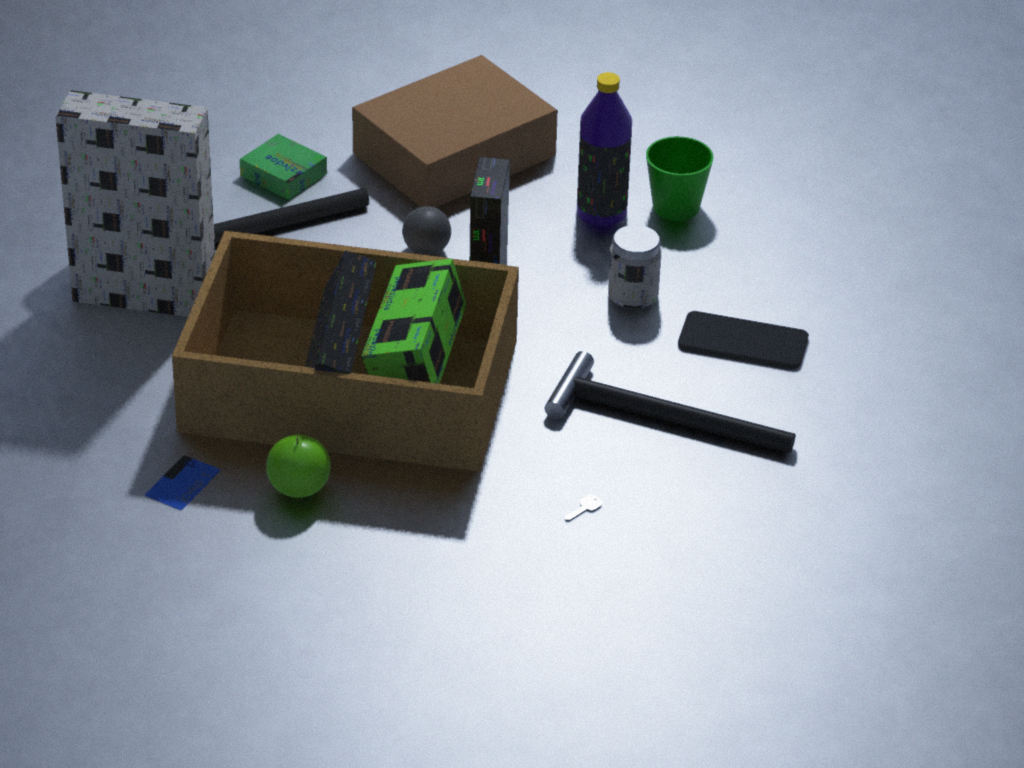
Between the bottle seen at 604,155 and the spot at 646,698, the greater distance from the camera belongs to the bottle seen at 604,155.
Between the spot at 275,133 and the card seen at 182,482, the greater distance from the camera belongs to the spot at 275,133.
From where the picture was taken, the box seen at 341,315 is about 3.57 meters away.
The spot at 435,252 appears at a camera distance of 3.89 meters.
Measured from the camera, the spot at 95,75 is 4.23 meters away.
